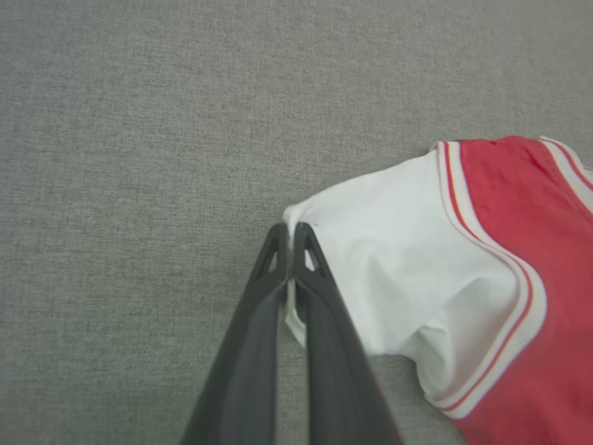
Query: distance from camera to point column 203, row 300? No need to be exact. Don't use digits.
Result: One hundred thirty-one millimetres
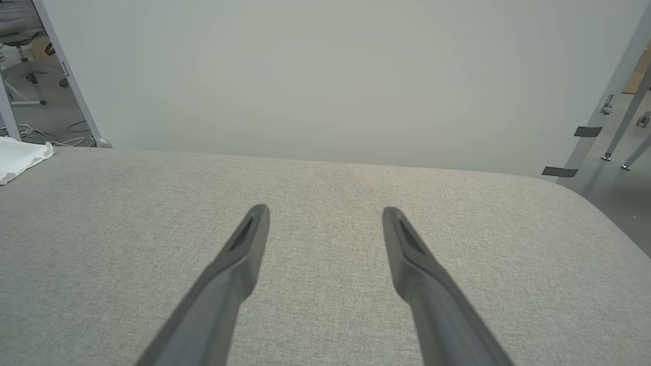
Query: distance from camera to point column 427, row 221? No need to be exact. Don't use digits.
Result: Three hundred forty millimetres
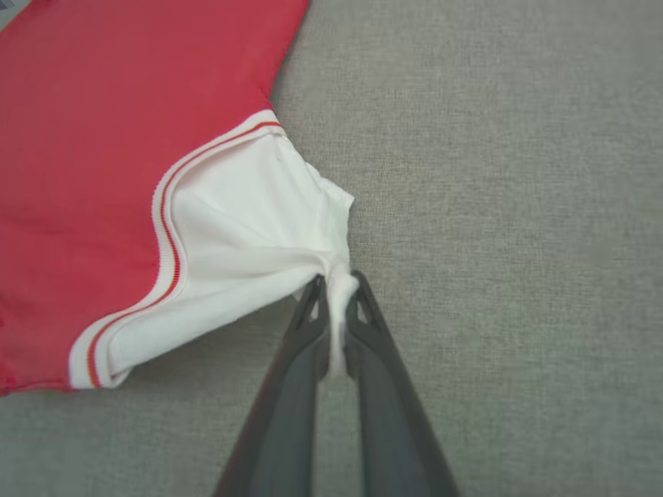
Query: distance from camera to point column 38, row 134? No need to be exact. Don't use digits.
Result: Two hundred four millimetres
